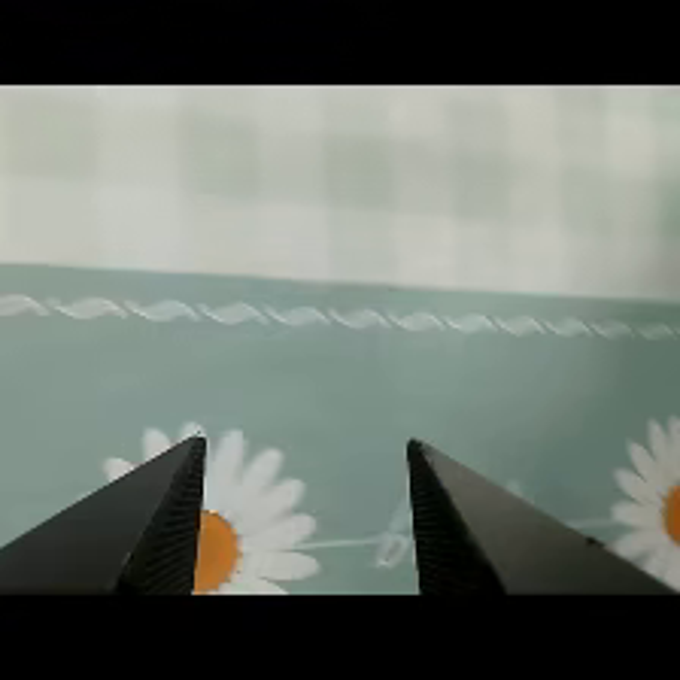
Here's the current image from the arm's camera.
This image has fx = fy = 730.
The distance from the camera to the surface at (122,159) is 34.8 cm.
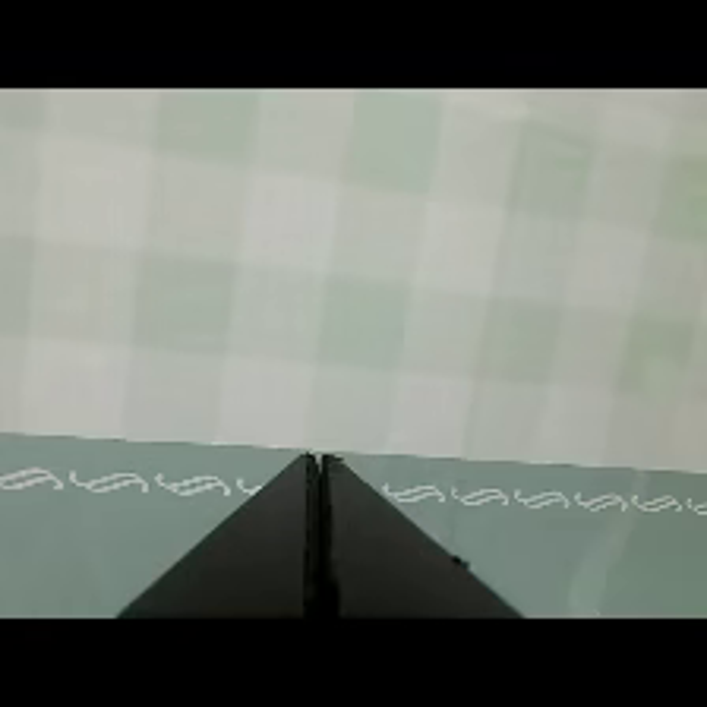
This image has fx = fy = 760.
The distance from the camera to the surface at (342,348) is 33.7 cm.
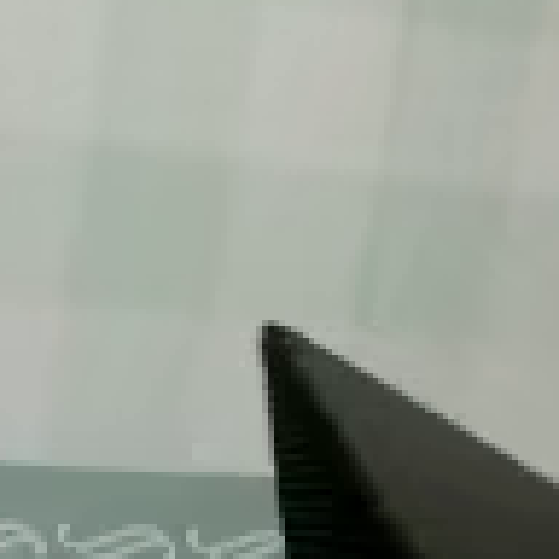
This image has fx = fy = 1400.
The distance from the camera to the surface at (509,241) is 38.5 cm.
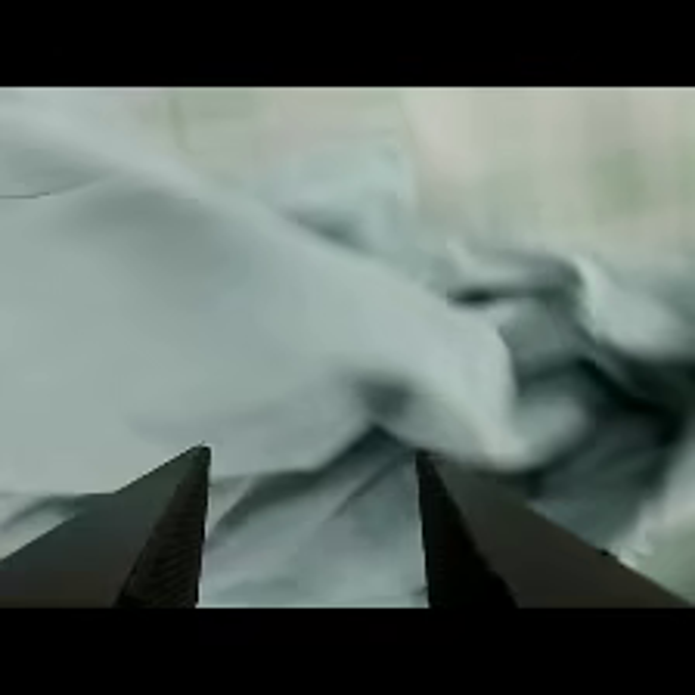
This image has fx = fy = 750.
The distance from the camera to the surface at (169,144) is 30.9 cm.
